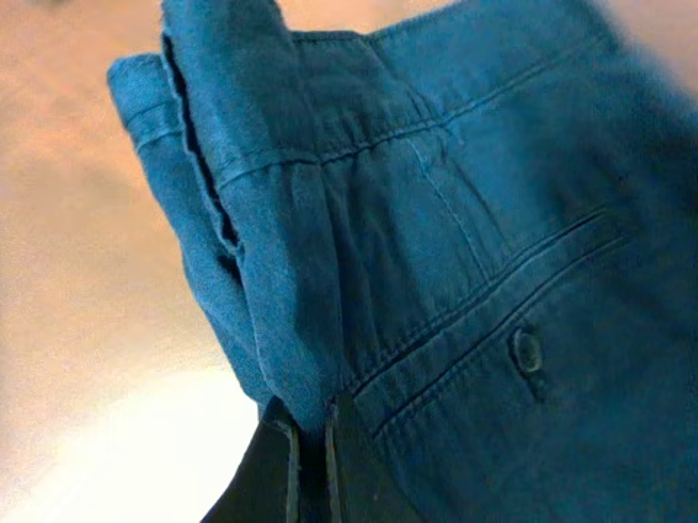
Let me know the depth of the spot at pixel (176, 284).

Looks like 20.7 cm.

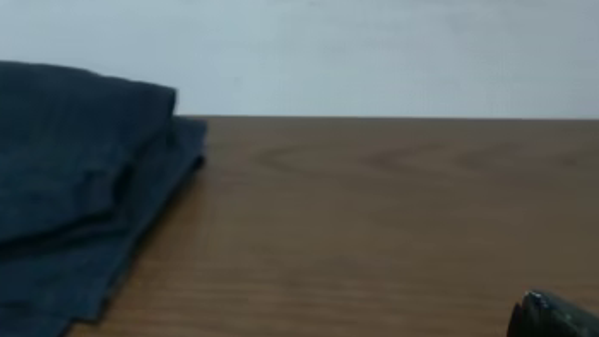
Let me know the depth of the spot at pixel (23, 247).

Looks like 34.8 cm.

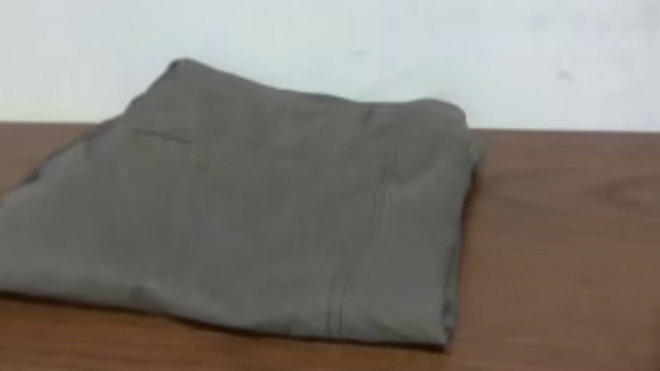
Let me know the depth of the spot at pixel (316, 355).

Looks like 38.3 cm.

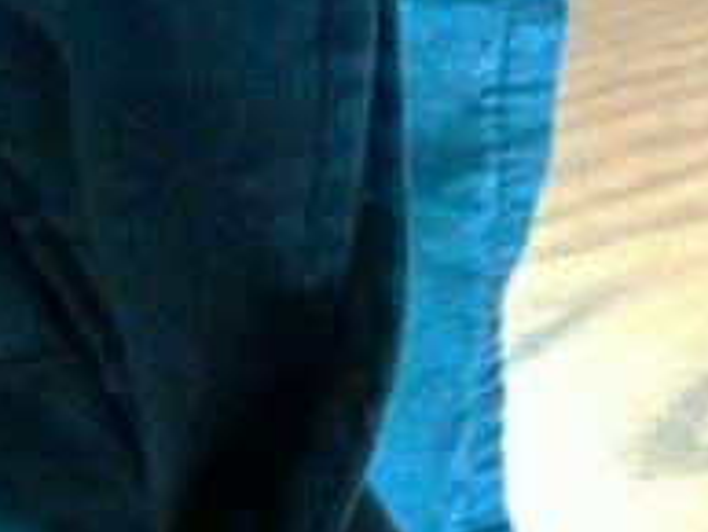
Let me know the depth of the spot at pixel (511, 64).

Looks like 22.0 cm.

